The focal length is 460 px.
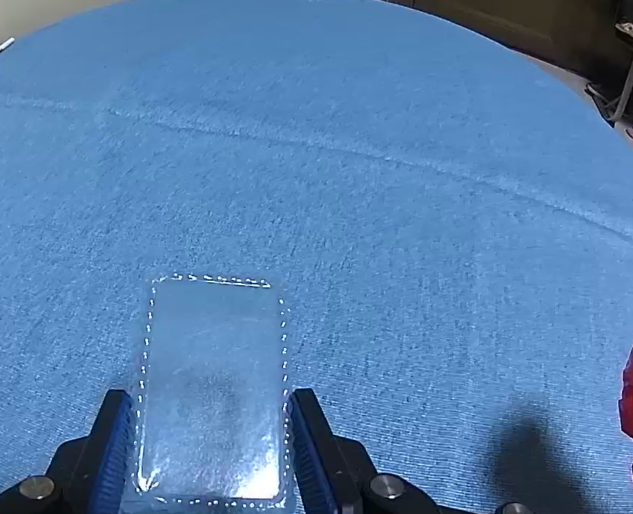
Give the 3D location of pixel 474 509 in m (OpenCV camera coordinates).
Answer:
(0.076, 0.107, 0.170)

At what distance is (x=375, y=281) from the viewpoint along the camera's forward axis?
247 millimetres

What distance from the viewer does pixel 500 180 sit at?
32.5 centimetres

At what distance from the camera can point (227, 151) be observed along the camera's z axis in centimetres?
31.3

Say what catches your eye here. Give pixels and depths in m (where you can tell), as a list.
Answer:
- tabletop (355,192): 0.294 m
- clear plastic tray (212,407)

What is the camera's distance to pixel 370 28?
1.674ft

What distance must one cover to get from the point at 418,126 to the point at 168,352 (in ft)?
1.011

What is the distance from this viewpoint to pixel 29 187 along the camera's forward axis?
27.8 cm

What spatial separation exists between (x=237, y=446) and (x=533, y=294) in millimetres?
215

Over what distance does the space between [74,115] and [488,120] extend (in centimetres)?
36.9

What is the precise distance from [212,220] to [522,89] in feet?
1.262

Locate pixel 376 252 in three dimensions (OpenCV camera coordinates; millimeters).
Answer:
(35, -3, 262)

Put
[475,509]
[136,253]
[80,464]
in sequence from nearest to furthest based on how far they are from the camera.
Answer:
[80,464] < [475,509] < [136,253]

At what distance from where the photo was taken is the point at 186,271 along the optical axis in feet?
0.785

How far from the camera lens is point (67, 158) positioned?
30.2 cm

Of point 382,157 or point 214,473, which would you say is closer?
point 214,473

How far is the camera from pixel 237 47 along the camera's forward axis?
44.2 centimetres

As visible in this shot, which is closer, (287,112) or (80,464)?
(80,464)
